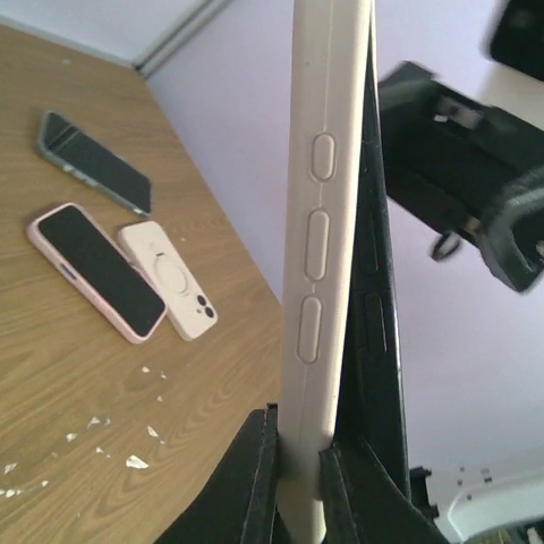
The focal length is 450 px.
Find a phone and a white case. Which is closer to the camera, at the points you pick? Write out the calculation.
Phone: at (70, 240), depth ~ 42.2 cm
White case: at (330, 40), depth ~ 6.6 cm
Compare the depths: 6.6 < 42.2
Closer to the camera: white case
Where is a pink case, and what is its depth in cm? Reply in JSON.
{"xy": [39, 240], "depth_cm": 39.5}
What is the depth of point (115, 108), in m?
0.631
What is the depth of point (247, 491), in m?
0.061
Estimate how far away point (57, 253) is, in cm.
40.1
